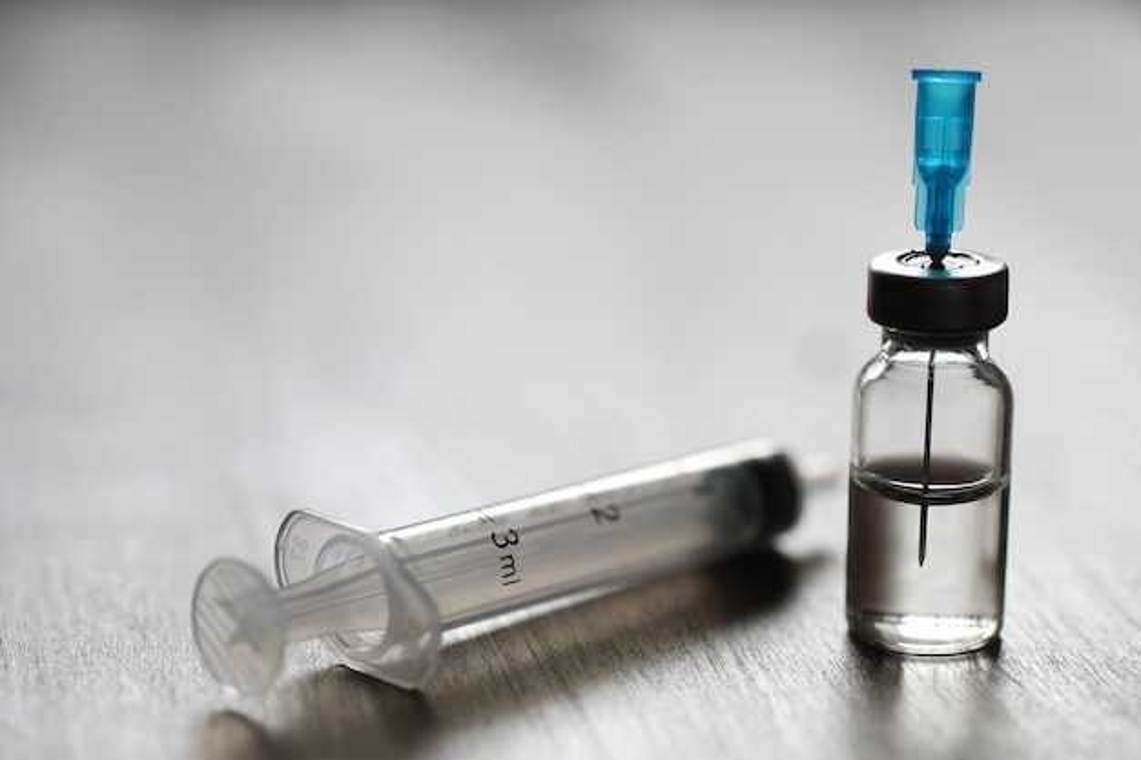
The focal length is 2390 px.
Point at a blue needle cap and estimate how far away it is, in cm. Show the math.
Location: (943, 152)
Edge pixels: (935, 261), (946, 71)
Size in the image = √((946 - 935)² + (261 - 71)²) = 190 px
Physical size ≈ 1.7 cm
Distance = focal length · physical size / size in the image = 2390 · 1.7 / 190 = 21.4 cm
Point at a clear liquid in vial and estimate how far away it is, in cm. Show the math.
Location: (946, 567)
Edge pixels: (921, 458), (926, 653)
Size in the image = √((926 - 921)² + (653 - 458)²) = 195 px
Physical size ≈ 1.8 cm
Distance = focal length · physical size / size in the image = 2390 · 1.8 / 195 = 22.1 cm
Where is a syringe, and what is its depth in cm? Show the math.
Location: (487, 562)
Edge pixels: (197, 638), (832, 474)
Size in the image = √((832 - 197)² + (638 - 474)²) = 656 px
Physical size ≈ 6.3 cm
Distance = focal length · physical size / size in the image = 2390 · 6.3 / 656 = 23.0 cm
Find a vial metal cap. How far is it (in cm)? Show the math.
Location: (937, 292)
Edge pixels: (868, 290), (1007, 294)
Size in the image = √((1007 - 868)² + (294 - 290)²) = 139 px
Physical size ≈ 1.3 cm
Distance = focal length · physical size / size in the image = 2390 · 1.3 / 139 = 22.4 cm
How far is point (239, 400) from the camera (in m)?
0.297
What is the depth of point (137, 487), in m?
0.269
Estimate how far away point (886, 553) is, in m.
0.227
